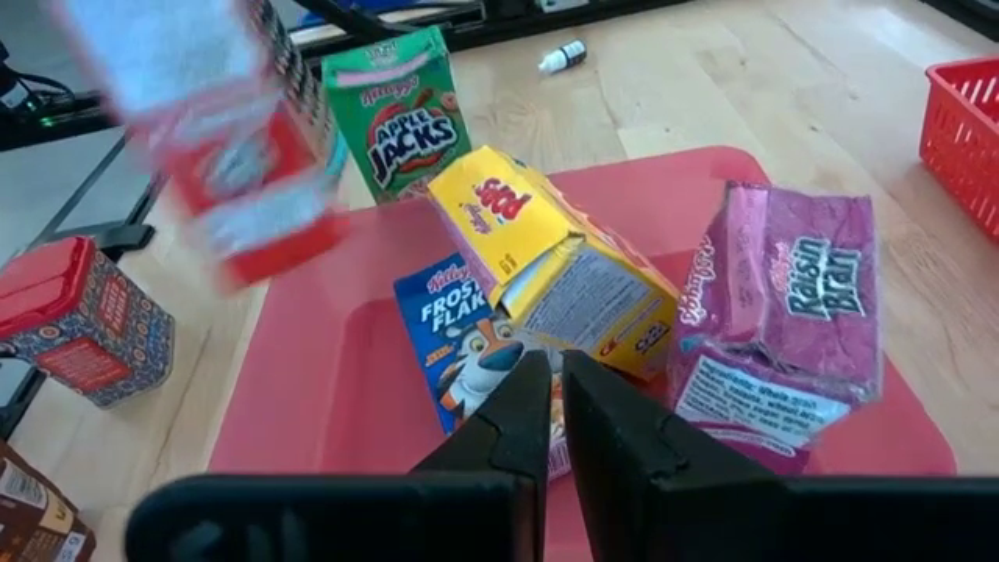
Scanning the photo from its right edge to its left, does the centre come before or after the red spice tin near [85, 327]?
before
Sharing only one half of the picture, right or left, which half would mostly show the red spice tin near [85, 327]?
left
